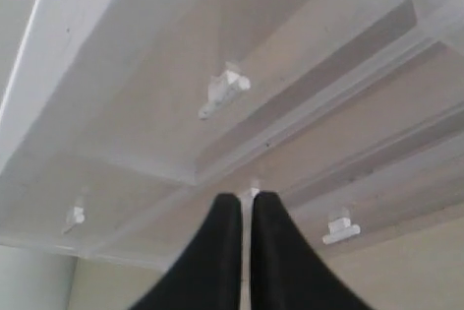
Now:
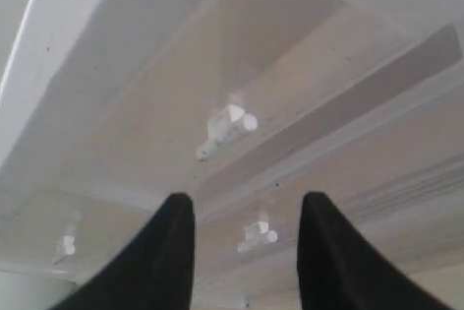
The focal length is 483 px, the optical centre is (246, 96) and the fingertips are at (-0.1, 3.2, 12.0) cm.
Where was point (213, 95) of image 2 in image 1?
[213, 63]
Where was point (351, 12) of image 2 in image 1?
out of view
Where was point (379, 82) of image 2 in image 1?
[353, 49]
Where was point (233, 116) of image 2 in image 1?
[230, 79]
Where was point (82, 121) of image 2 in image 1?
[103, 83]
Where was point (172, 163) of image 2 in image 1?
[176, 128]
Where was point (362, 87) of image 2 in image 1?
[339, 54]
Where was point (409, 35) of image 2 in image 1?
[376, 8]
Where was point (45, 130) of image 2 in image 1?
[71, 93]
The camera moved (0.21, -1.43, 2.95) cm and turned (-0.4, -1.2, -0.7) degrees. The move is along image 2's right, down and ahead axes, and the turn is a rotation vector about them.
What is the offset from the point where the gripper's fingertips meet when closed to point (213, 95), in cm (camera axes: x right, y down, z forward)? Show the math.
In image 1: (213, 63)
Lens distortion: small
Corrected for the turn = (213, 63) rotated by (0.4, 1.2, 0.7) degrees = (224, 59)
Parallax in y = 59 − 95 = -36 px
Pixels from centre = 59 − 96 = -37 px
Depth = (focal length × move down − pixels from centre × move ahead) ÷ parallax = (483 × (-1.43) − (-37) × 2.95) ÷ (-36) = (-690.69 − (-109.15)) ÷ (-36) = -581.54 ÷ (-36) = 16.2 cm
Right of the camera = (x − centre x) × depth ÷ focal length = (213 − 246) × 16.2 ÷ 483 = -1.1 cm
Down from the camera = (y − centre y) × depth ÷ focal length = (95 − 96) × 16.2 ÷ 483 = 0.0 cm
Offset = (right, down, depth) − fingertips = (-1.1, 0.0, 16.2) − (-0.1, 3.2, 12.0) = (-1.0, -3.2, 4.2) cm
Between the fingers? no
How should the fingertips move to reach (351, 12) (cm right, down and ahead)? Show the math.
In image 1: out of view, so can't triangulate
Depth ≈ 12.7 cm
Right of the camera = (x − centre x) × depth ÷ focal length = (351 − 246) × 12.7 ÷ 483 = 2.8 cm
Down from the camera = (y − centre y) × depth ÷ focal length = (12 − 96) × 12.7 ÷ 483 = -2.2 cm
Offset = (right, down, depth) − fingertips = (2.8, -2.2, 12.7) − (-0.1, 3.2, 12.0) = (2.9, -5.4, 0.7) cm
Between the fingers? no
